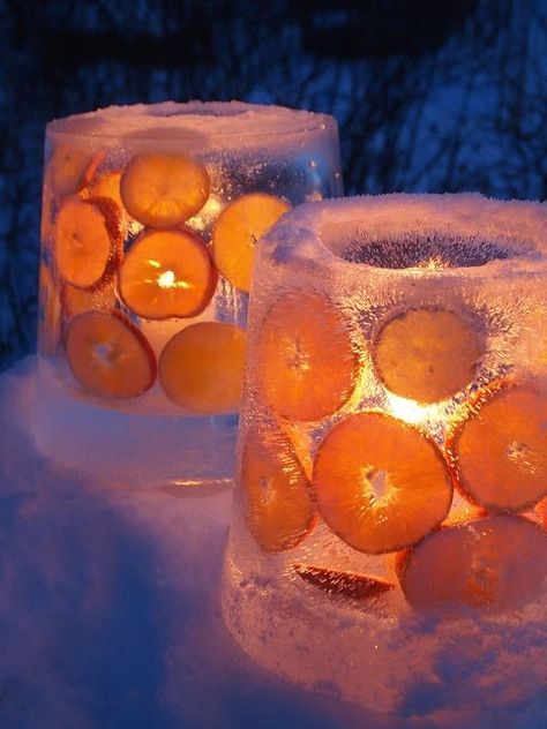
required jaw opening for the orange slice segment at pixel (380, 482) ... 7.0 centimeters
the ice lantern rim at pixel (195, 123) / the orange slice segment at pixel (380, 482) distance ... 33.6 centimeters
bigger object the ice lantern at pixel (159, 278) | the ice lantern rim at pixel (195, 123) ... The ice lantern
